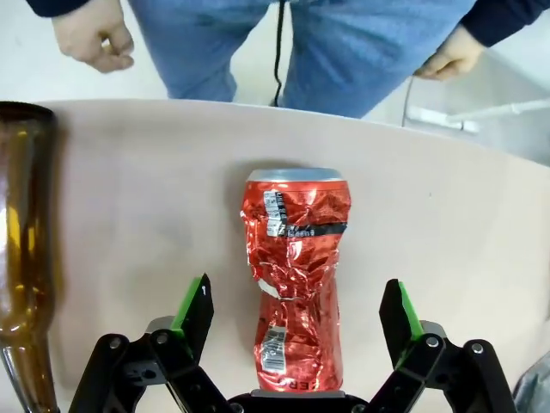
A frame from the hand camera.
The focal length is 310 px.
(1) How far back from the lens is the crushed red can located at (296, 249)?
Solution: approx. 14.4 cm
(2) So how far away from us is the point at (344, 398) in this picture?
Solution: approx. 7.8 cm
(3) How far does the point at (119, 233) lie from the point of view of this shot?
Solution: approx. 16.6 cm
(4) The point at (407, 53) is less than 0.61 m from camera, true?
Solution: yep
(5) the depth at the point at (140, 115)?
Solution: approx. 17.2 cm
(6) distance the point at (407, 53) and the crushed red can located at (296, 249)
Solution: approx. 27.4 cm
